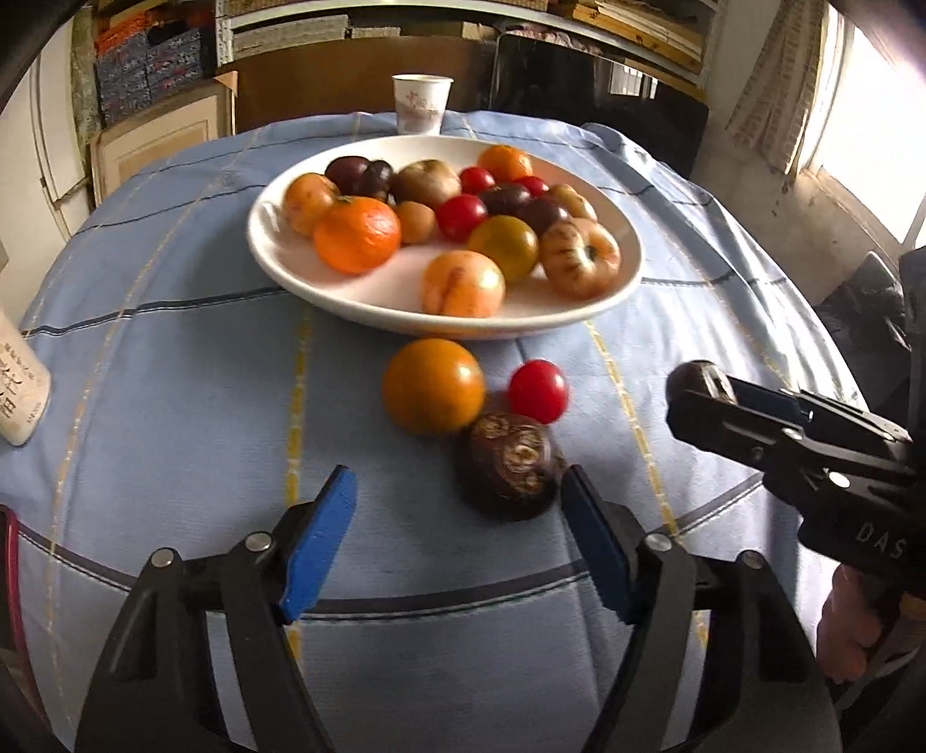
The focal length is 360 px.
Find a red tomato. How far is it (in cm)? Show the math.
Position in the image: (538, 390)
Edges: (510, 379), (568, 400)
Size in the image = √((568 − 510)² + (400 − 379)²) = 62 px
Real size ≈ 2.6 cm
Distance from the camera = focal length × real size / size in the image = 360 × 2.6 / 62 = 15.1 cm
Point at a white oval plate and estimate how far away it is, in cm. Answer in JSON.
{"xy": [377, 293], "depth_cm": 18.0}
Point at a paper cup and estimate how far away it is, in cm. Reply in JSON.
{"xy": [422, 95], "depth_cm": 32.0}
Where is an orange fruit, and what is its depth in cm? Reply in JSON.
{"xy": [358, 233], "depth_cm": 16.1}
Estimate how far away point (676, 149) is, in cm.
106.4
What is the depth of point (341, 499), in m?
0.103
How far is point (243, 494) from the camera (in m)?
0.121
